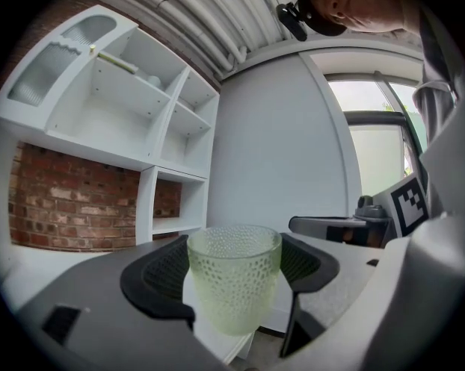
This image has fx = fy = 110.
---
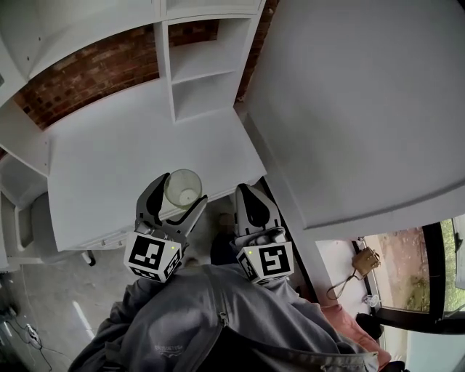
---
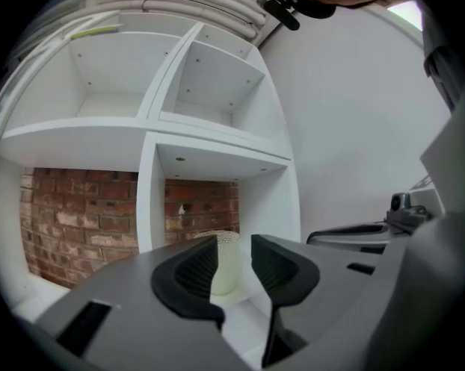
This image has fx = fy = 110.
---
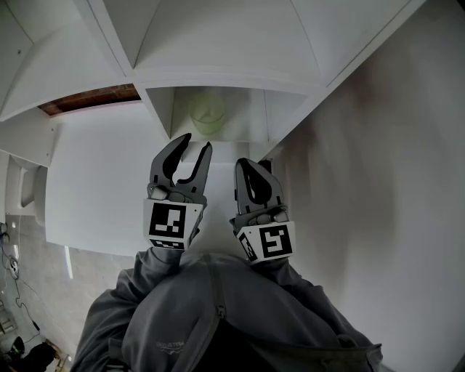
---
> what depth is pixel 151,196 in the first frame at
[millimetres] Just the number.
374
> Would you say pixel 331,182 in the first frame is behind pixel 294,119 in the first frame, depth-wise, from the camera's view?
no
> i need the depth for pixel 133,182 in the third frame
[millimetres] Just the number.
327
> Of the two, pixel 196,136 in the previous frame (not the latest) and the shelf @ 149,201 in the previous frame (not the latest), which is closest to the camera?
shelf @ 149,201 in the previous frame (not the latest)
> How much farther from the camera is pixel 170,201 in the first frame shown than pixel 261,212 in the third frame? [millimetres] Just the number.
388
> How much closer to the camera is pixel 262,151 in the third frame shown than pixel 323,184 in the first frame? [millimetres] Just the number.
374
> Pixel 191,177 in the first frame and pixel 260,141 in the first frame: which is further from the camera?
pixel 260,141 in the first frame
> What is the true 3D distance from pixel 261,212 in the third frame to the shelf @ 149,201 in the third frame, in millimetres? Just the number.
272
